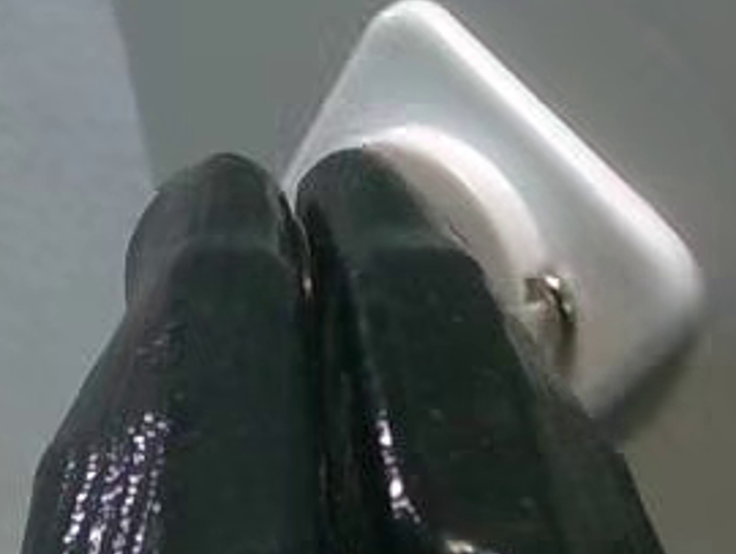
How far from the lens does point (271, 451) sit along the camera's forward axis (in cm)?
6.3

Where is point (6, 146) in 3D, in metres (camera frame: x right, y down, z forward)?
(-0.066, -0.024, 0.194)

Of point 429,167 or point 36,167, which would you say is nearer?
point 429,167

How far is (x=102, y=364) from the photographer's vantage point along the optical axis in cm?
7.0

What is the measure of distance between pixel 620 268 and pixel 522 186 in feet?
0.04

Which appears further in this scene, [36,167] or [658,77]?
[36,167]

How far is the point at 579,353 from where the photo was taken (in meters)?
0.11

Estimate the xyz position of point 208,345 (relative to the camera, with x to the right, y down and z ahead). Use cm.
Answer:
(-1.0, 0.4, 6.7)

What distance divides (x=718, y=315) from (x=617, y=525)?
4.0 cm

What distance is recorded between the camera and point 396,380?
6.8 centimetres

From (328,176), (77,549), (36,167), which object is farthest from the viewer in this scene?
(36,167)

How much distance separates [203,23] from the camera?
14.4 centimetres

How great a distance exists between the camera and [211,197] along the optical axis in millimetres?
86

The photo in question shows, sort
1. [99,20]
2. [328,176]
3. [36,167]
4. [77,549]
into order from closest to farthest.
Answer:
[77,549] → [328,176] → [99,20] → [36,167]

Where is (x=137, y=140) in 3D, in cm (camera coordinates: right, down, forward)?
(-3.5, -2.1, 16.4)

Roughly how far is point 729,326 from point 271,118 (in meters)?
0.06

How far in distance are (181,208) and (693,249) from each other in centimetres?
4.6

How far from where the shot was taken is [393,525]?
63 millimetres

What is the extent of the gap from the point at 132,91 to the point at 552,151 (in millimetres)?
78

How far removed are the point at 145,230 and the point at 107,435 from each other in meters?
0.03

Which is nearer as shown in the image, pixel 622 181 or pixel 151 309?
pixel 151 309

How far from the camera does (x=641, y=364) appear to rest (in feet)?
0.35

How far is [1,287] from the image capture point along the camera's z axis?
0.21 meters
